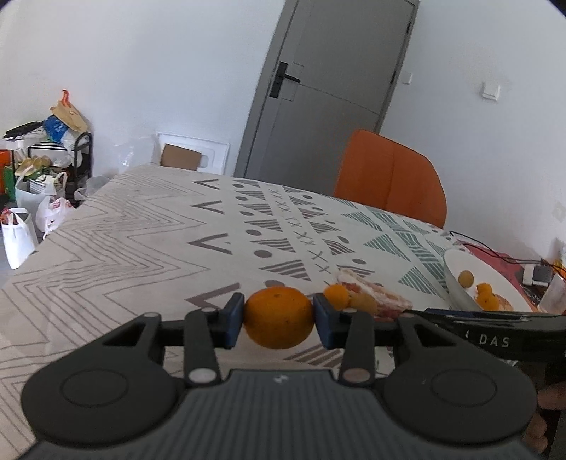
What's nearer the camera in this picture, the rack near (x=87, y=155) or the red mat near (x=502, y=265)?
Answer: the red mat
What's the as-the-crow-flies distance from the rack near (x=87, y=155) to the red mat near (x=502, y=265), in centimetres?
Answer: 210.1 cm
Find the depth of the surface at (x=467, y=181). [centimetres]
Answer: 95.1 cm
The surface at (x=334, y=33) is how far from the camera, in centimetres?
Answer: 125.8 cm
